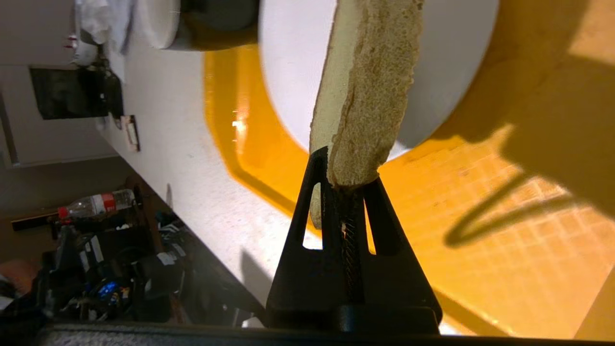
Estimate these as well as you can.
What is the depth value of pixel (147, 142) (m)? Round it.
0.71 metres
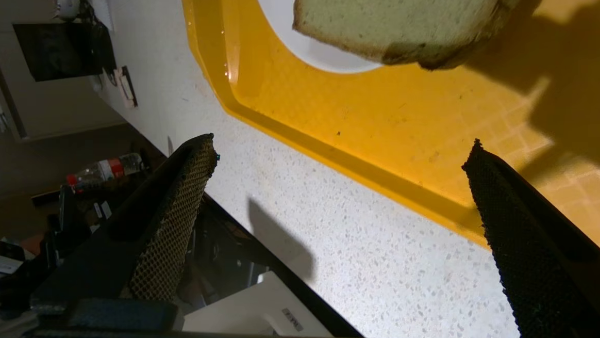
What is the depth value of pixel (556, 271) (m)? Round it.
0.07 metres
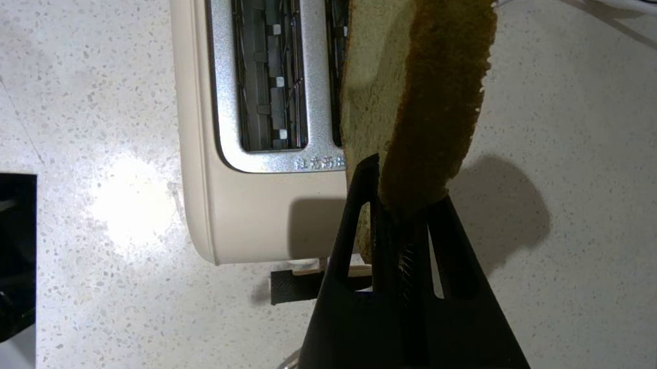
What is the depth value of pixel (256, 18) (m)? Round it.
0.19 metres
